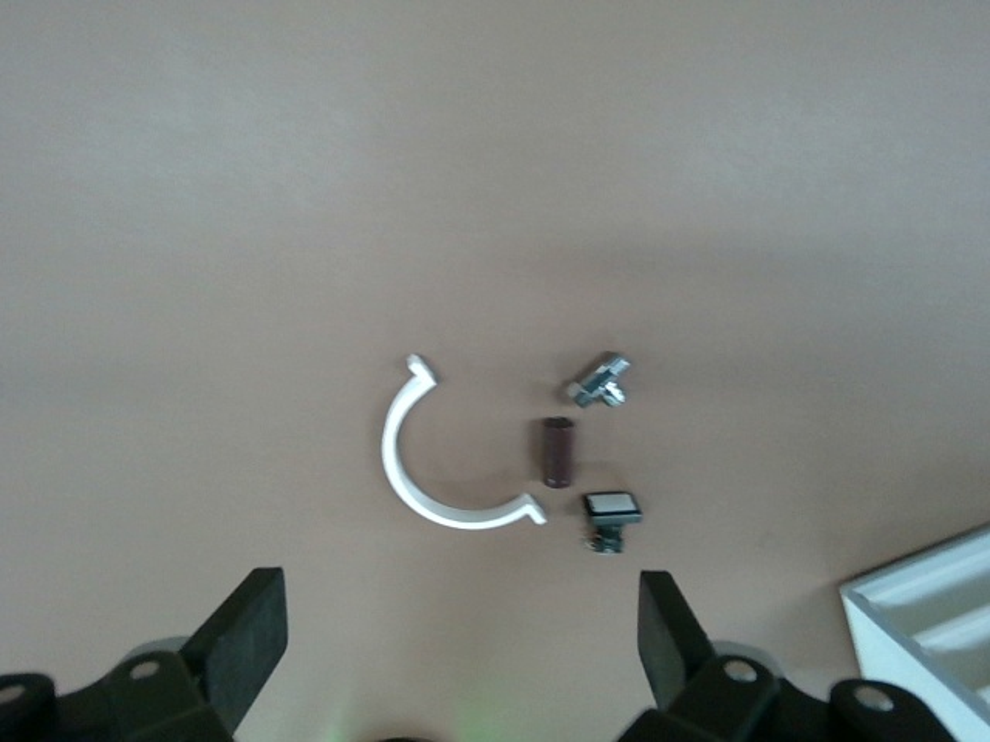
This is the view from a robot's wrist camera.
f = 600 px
Find a white C-shaped clamp. Give the pixel, then the depth in cm.
(x=423, y=500), 56.7 cm

